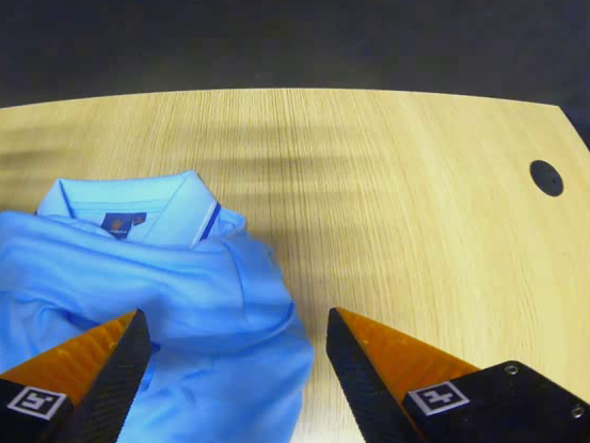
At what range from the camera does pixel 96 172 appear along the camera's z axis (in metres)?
0.32

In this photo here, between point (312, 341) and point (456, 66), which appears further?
point (456, 66)

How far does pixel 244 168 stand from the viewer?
329 mm

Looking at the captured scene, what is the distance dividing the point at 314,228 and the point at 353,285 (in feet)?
0.22

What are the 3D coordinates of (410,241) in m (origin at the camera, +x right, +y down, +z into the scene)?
(0.104, 0.023, 0.295)

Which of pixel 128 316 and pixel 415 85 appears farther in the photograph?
pixel 415 85

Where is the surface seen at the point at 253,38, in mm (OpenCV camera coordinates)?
(-34, -197, 282)

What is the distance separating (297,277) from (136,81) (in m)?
0.29

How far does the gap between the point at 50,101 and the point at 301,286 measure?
44.5cm

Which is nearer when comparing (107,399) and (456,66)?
(107,399)

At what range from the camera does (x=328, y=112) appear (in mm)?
380

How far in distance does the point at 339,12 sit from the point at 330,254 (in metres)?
0.24

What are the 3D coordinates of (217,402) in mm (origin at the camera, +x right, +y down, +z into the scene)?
(-44, 139, 193)

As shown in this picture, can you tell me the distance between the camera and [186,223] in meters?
0.27

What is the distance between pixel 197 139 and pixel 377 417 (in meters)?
0.34

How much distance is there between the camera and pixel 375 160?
344mm

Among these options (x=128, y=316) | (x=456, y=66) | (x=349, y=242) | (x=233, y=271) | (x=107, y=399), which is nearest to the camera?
(x=107, y=399)

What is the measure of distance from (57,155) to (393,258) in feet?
1.27

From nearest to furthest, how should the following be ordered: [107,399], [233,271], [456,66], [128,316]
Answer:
[107,399] → [128,316] → [233,271] → [456,66]

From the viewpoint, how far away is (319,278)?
27.2 centimetres

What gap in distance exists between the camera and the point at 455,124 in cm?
38.3

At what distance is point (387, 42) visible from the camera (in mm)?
298

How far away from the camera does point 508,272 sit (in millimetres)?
280
